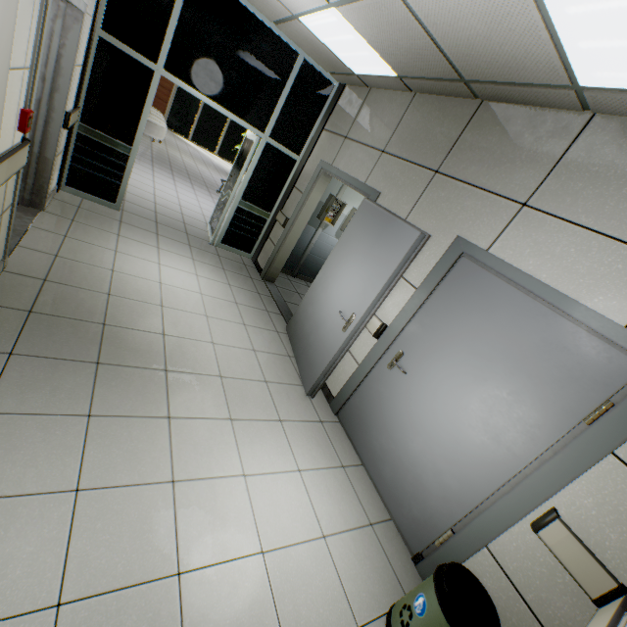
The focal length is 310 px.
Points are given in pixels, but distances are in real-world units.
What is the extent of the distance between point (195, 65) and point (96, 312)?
11.9 ft

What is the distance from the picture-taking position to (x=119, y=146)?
4.40 metres

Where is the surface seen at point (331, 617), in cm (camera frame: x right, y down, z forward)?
(11, 178, 184)

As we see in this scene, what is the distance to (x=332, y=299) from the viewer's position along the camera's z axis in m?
3.61

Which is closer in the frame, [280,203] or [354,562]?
[354,562]

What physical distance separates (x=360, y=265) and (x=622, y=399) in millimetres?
2242

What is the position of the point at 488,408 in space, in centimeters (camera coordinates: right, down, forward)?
(126, 68, 226)

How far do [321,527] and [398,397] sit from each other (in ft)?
4.00

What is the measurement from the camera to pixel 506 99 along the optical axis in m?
2.64

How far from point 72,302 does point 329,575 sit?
2993 mm

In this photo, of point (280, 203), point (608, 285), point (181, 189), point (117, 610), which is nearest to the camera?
point (117, 610)

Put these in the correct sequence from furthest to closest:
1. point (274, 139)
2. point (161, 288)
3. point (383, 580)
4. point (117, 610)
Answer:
point (274, 139), point (161, 288), point (383, 580), point (117, 610)

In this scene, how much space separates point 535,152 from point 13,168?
12.2 ft

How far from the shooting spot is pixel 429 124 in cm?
334

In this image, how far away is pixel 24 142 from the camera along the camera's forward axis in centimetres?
221

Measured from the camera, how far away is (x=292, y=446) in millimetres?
2764

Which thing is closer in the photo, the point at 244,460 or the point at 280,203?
the point at 244,460

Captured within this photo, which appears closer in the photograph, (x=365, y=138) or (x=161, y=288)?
(x=161, y=288)

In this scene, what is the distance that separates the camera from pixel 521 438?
2064 mm

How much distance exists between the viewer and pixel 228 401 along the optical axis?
9.21ft

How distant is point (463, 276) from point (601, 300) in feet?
2.95

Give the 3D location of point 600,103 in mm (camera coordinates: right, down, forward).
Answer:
(1875, -1375, 2051)

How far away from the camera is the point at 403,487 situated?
8.65ft
